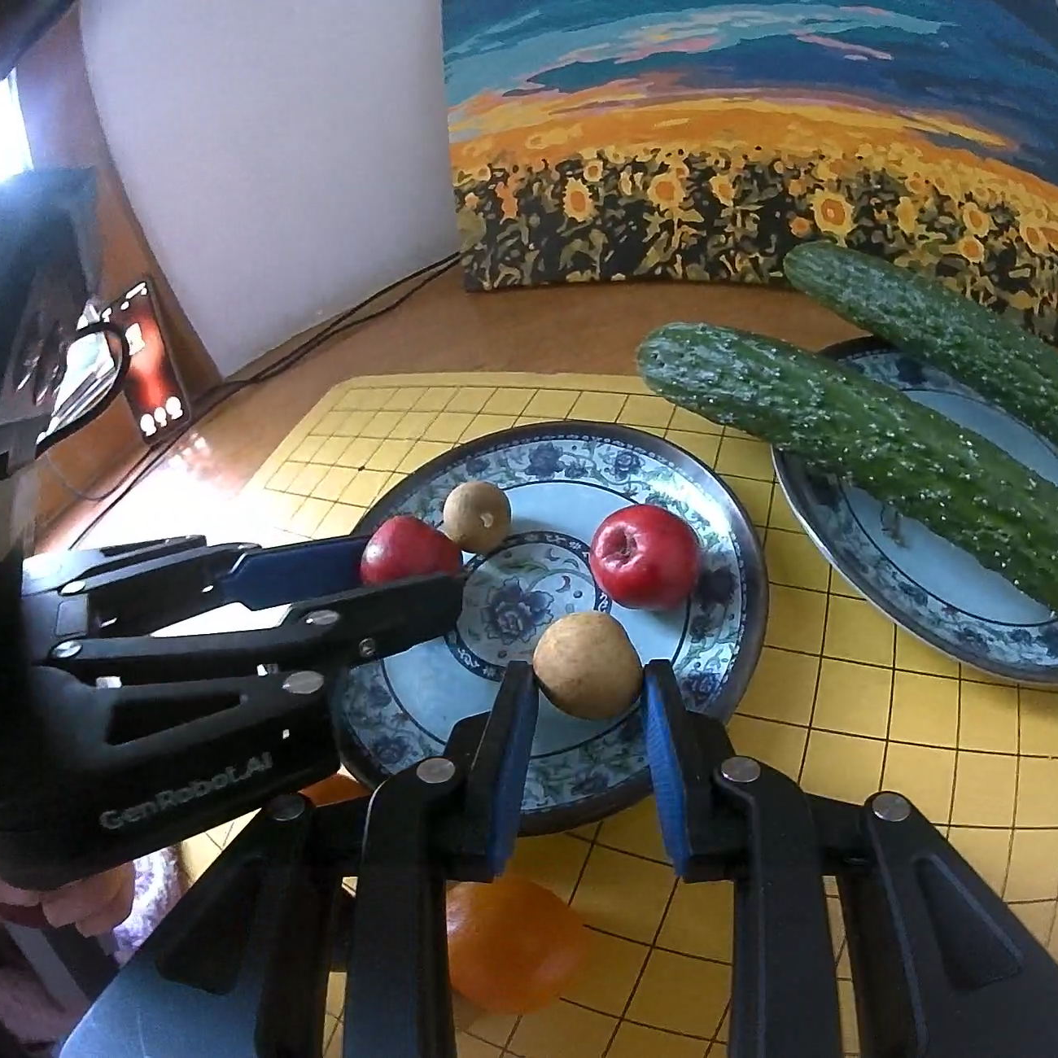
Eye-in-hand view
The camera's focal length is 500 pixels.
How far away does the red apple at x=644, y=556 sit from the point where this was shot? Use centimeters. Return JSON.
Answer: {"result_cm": 13.0}
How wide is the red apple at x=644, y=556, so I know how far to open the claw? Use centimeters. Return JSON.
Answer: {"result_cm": 3.0}
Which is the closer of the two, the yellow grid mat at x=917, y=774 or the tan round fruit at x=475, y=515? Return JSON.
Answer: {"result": "yellow grid mat"}
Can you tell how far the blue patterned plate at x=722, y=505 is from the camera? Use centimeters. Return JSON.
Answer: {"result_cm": 15.6}
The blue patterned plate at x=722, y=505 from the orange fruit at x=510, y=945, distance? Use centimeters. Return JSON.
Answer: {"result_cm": 13.5}
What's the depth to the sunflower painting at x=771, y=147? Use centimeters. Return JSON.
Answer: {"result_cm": 22.9}
